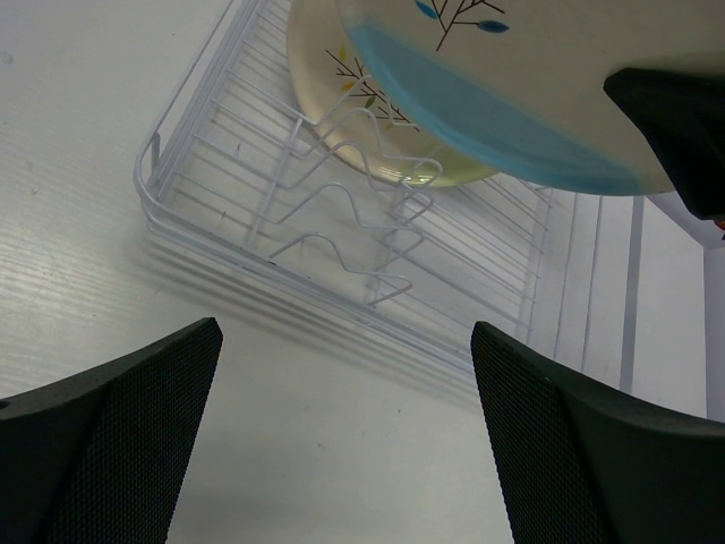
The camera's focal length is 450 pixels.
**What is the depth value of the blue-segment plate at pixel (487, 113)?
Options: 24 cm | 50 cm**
24 cm

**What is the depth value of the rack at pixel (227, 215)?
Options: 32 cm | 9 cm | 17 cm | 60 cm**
32 cm

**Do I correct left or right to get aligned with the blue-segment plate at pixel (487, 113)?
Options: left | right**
right

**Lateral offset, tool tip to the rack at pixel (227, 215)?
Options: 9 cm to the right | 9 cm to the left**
9 cm to the left

